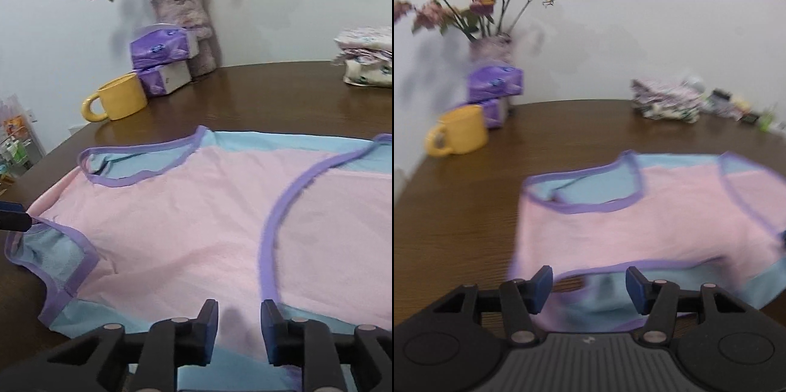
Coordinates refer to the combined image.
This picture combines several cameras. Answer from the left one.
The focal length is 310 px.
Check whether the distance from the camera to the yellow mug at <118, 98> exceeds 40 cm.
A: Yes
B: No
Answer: A: Yes
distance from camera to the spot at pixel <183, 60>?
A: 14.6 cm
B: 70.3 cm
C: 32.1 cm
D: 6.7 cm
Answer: B: 70.3 cm
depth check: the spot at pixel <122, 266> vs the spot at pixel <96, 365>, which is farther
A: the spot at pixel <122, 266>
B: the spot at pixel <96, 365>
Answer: A: the spot at pixel <122, 266>
